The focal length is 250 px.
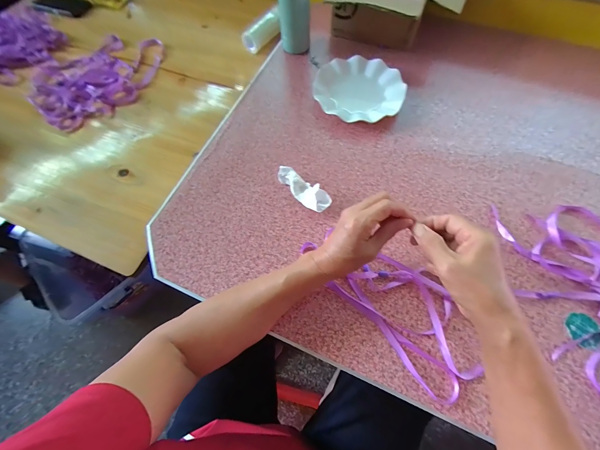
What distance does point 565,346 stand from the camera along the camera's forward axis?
1.110ft

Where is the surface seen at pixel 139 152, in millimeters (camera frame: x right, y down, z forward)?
(-392, -178, 614)

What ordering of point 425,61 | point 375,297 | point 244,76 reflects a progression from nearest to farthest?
point 375,297 → point 425,61 → point 244,76

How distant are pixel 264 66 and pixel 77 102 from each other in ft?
1.387

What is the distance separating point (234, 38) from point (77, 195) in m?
0.515

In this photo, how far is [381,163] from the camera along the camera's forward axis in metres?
0.467

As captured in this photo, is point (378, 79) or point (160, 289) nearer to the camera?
point (378, 79)

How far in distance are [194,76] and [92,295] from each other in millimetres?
979

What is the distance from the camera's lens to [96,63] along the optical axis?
54.4 centimetres

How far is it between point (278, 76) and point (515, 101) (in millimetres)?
495

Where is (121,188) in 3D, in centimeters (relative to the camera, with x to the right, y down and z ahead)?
(-44.1, -9.0, 62.2)

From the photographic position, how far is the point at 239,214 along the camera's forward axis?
435 mm

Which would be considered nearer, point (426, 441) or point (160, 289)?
point (426, 441)

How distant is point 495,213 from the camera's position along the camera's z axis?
1.374 ft

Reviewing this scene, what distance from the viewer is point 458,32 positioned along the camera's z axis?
2.015 ft

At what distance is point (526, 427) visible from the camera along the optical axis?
0.723 ft

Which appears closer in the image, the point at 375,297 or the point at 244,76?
the point at 375,297

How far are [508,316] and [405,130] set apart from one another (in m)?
0.376

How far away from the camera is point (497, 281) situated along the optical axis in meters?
0.244

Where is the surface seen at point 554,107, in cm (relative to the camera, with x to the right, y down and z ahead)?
(51.1, -23.5, 50.5)

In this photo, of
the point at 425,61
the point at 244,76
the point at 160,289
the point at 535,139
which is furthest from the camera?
the point at 160,289

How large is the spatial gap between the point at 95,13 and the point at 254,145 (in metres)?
0.639

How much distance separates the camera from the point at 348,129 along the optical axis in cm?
49.8
